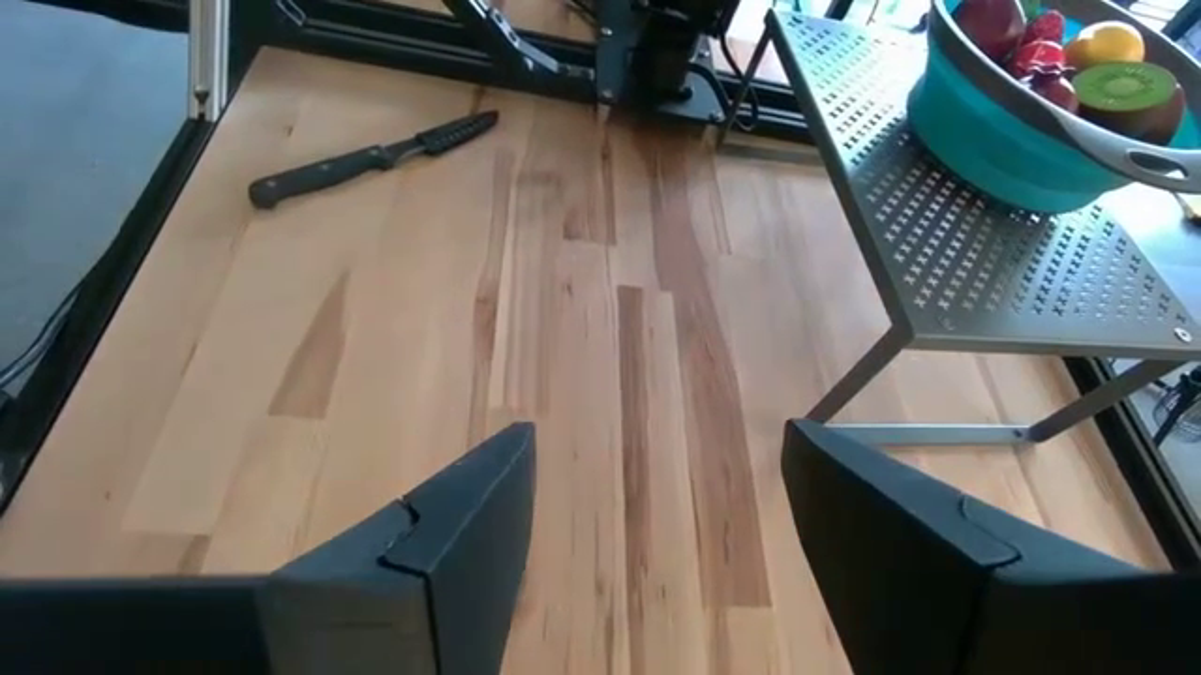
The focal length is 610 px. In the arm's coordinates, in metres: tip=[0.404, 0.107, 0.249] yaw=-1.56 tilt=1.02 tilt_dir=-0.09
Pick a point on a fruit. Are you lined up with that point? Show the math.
Fruit: at (1108, 44)
Going straight down, the gripper lands at: (551, 673)
Error right in the image ≈ 0.302 m
Error up in the image ≈ 0.321 m
Image right, in the arm's axes = (cos(yaw), sin(yaw)) = (cos(-1.56), sin(-1.56)) = (0.011, -1.000)
Image up, in the arm's axes = (-sin(yaw), cos(yaw)) = (1.000, 0.011)
Move = error right × image right + error up × image up = 0.302 × (0.011, -1.000) + 0.321 × (1.000, 0.011) = (0.324, -0.298) m
Target = tip + move = (0.404, 0.107) + (0.324, -0.298) = (0.728, -0.191) m
Length of the move = √(0.324² + (-0.298)²) = 0.440 m
Lined up (within 0.02 m)? 0.440 ≥ 0.02, so no
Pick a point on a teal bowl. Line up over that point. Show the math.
Teal bowl: at (1036, 156)
Going straight down, the gripper lands at: (551, 673)
Error right in the image ≈ 0.248 m
Error up in the image ≈ 0.244 m
Image right, in the arm's axes = (cos(yaw), sin(yaw)) = (cos(-1.56), sin(-1.56)) = (0.011, -1.000)
Image up, in the arm's axes = (-sin(yaw), cos(yaw)) = (1.000, 0.011)
Move = error right × image right + error up × image up = 0.248 × (0.011, -1.000) + 0.244 × (1.000, 0.011) = (0.247, -0.245) m
Target = tip + move = (0.404, 0.107) + (0.247, -0.245) = (0.651, -0.138) m
Length of the move = √(0.247² + (-0.245)²) = 0.348 m
Lined up before moving (within 0.02 m)? 0.348 ≥ 0.02, so no
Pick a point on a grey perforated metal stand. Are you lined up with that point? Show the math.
Grey perforated metal stand: at (1003, 280)
Going straight down, the gripper lands at: (551, 673)
Error right in the image ≈ 0.244 m
Error up in the image ≈ 0.195 m
Image right, in the arm's axes = (cos(yaw), sin(yaw)) = (cos(-1.56), sin(-1.56)) = (0.011, -1.000)
Image up, in the arm's axes = (-sin(yaw), cos(yaw)) = (1.000, 0.011)
Move = error right × image right + error up × image up = 0.244 × (0.011, -1.000) + 0.195 × (1.000, 0.011) = (0.198, -0.242) m
Target = tip + move = (0.404, 0.107) + (0.198, -0.242) = (0.602, -0.135) m
Length of the move = √(0.198² + (-0.242)²) = 0.313 m
Lined up (within 0.02 m)? 0.313 ≥ 0.02, so no
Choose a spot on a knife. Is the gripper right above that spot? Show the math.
Knife: at (314, 177)
Going straight down, the gripper lands at: (551, 673)
Error right in the image ≈ -0.202 m
Error up in the image ≈ 0.313 m
Image right, in the arm's axes = (cos(yaw), sin(yaw)) = (cos(-1.56), sin(-1.56)) = (0.011, -1.000)
Image up, in the arm's axes = (-sin(yaw), cos(yaw)) = (1.000, 0.011)
Move = error right × image right + error up × image up = -0.202 × (0.011, -1.000) + 0.313 × (1.000, 0.011) = (0.311, 0.205) m
Target = tip + move = (0.404, 0.107) + (0.311, 0.205) = (0.715, 0.312) m
Length of the move = √(0.311² + 0.205²) = 0.372 m
Lined up (within 0.02 m)? 0.372 ≥ 0.02, so no
